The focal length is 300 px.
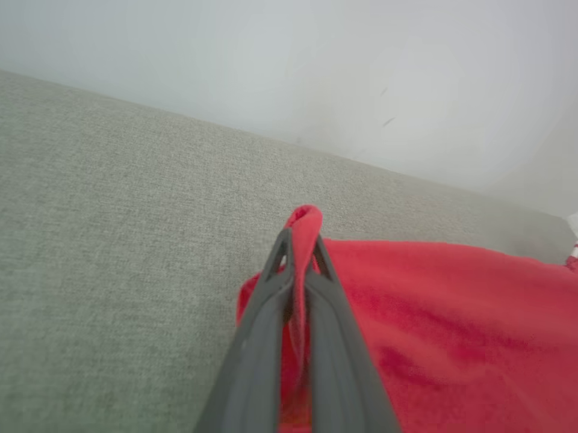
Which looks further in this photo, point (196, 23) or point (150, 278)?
point (196, 23)

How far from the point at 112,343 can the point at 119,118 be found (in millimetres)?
176

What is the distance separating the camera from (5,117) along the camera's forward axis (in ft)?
0.565

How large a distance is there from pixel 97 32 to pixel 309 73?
25.4cm

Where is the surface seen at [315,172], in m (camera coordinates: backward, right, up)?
(-0.269, 0.025, 0.041)

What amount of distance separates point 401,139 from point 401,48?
0.140 metres

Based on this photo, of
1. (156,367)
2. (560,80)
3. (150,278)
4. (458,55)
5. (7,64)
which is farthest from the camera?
(560,80)

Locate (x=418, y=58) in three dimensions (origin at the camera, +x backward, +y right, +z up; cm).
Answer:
(-39.3, 17.6, 21.5)

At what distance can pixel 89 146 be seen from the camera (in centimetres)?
17.8

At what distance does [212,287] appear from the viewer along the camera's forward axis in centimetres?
13.6

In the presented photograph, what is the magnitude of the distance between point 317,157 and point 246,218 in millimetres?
149

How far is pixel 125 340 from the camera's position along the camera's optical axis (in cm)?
10.7

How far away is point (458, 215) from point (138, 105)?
0.344 m

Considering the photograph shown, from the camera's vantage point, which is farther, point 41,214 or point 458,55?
point 458,55

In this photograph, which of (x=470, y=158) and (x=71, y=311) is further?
(x=470, y=158)

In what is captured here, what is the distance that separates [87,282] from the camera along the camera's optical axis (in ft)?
0.384

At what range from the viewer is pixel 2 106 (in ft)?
0.592

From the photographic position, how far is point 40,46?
0.326 meters

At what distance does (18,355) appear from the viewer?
92 mm

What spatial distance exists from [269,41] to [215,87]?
0.294ft

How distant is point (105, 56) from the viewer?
345 millimetres

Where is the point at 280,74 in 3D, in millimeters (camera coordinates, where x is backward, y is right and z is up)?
(-387, -11, 187)

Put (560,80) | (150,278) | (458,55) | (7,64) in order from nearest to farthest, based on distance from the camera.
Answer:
(150,278)
(7,64)
(458,55)
(560,80)
